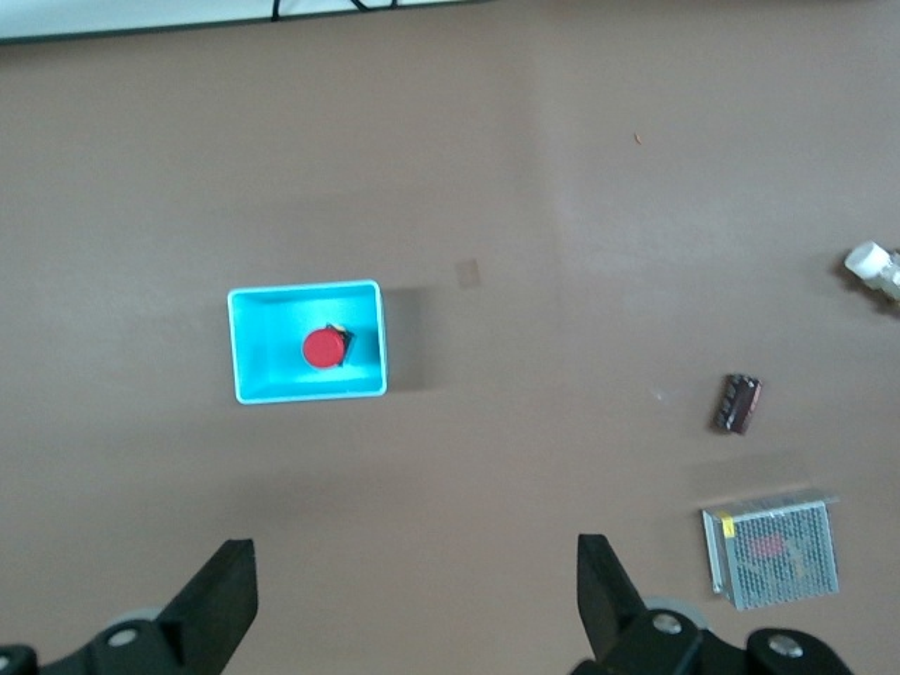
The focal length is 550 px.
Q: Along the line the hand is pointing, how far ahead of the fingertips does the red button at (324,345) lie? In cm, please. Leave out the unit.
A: 34.5
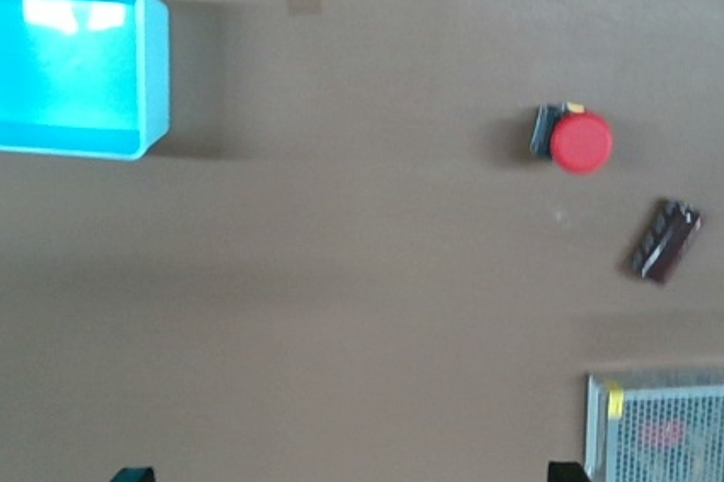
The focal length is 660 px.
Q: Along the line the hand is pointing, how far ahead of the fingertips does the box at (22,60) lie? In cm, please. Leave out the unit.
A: 31.2
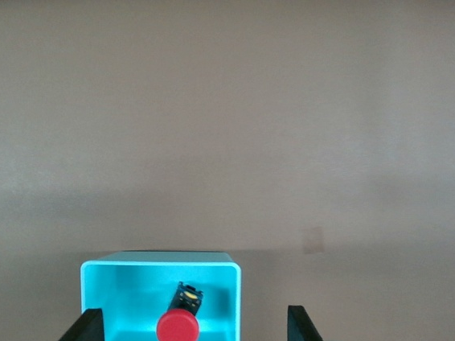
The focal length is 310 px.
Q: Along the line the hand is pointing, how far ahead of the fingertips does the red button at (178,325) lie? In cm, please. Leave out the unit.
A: 10.1
